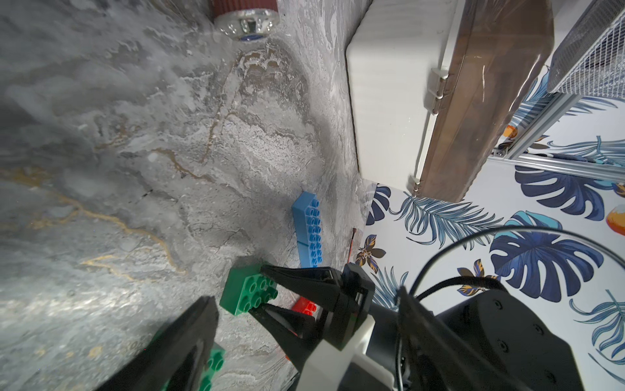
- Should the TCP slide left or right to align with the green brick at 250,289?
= left
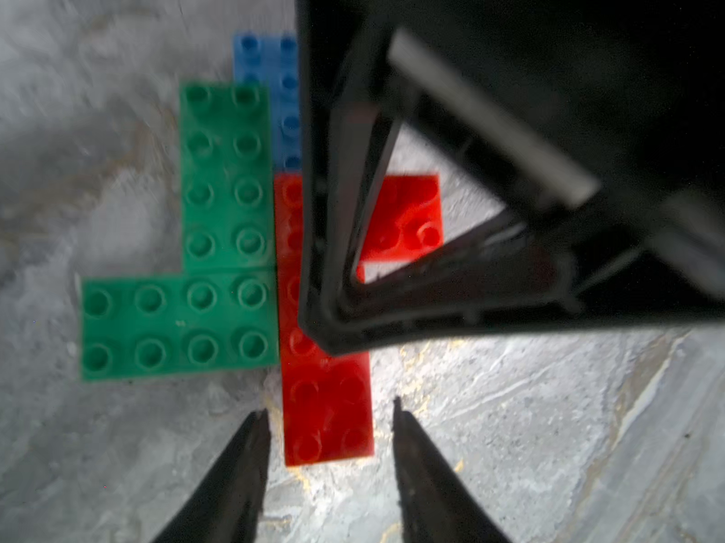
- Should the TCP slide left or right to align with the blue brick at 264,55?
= left
